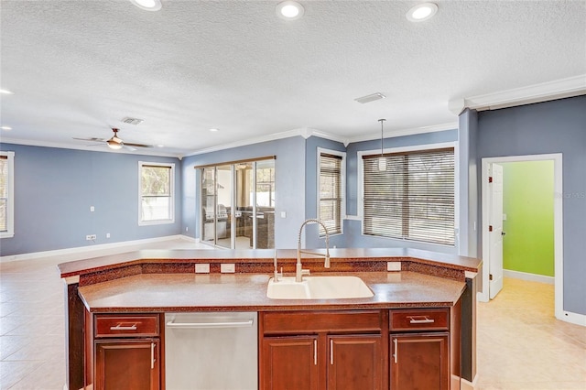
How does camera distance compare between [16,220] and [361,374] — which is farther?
[16,220]

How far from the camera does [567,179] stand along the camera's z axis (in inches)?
126

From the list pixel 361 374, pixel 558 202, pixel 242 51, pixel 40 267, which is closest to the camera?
pixel 361 374

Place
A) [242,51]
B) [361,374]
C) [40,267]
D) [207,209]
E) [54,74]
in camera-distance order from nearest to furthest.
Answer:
1. [361,374]
2. [242,51]
3. [54,74]
4. [40,267]
5. [207,209]

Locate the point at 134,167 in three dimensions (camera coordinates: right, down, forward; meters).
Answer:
(-4.40, -0.77, 7.64)

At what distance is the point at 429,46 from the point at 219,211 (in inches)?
239

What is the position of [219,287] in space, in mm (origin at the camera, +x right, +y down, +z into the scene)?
(-530, 661, 1982)

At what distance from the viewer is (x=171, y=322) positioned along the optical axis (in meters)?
1.65

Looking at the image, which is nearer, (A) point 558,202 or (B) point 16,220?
(A) point 558,202

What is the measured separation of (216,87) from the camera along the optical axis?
305 cm

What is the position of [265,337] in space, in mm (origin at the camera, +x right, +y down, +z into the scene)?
(-164, 865, 1676)

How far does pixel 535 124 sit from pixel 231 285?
396 centimetres

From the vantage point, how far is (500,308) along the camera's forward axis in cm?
362

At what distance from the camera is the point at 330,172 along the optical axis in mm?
5715

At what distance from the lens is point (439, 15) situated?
1.80 metres

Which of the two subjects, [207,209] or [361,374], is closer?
[361,374]

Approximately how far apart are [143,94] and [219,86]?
3.23ft

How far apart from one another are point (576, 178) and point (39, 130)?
8.18 metres

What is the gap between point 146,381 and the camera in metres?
1.66

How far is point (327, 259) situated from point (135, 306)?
1.26 m

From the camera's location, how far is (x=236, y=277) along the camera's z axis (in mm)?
2211

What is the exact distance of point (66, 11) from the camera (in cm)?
177

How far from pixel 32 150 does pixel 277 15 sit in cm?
716
